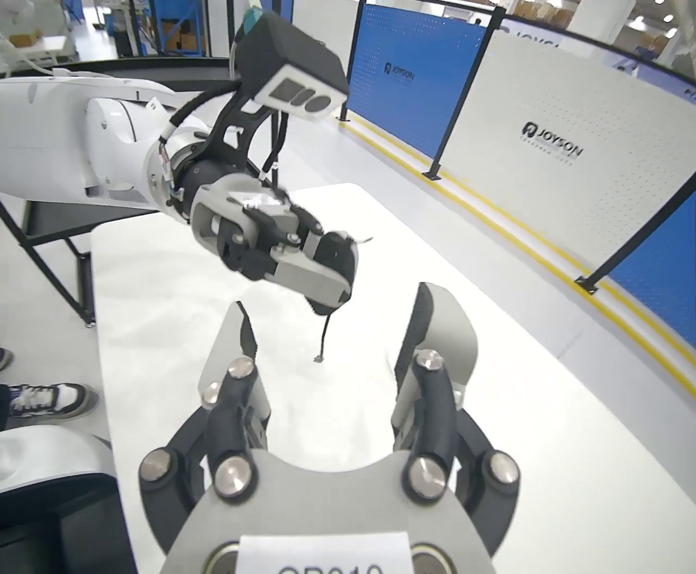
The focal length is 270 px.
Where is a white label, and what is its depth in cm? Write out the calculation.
Position in the image: (351, 553)
Edges: (238, 553), (410, 553)
Span in the image = 410 − 238 = 172 px
True span ≈ 3.3 cm
Distance = focal length × true span / span in the image = 270 × 3.3 / 172 = 5.2 cm
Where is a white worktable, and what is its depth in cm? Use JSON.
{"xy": [598, 507], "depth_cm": 28.4}
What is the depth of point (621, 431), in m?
0.35
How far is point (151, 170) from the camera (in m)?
0.20
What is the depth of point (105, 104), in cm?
20.3
